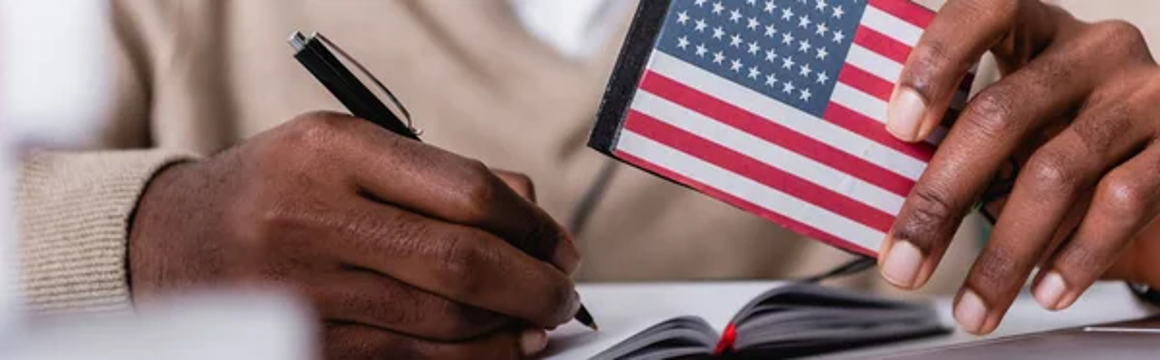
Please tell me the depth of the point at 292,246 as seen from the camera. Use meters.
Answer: The point at 292,246 sits about 0.577 meters away.
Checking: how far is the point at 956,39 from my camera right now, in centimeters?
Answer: Roughly 60.8 centimeters.
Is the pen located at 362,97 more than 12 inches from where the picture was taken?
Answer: yes
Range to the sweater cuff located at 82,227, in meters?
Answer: 0.624 meters from the camera.
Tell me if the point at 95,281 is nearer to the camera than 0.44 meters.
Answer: no
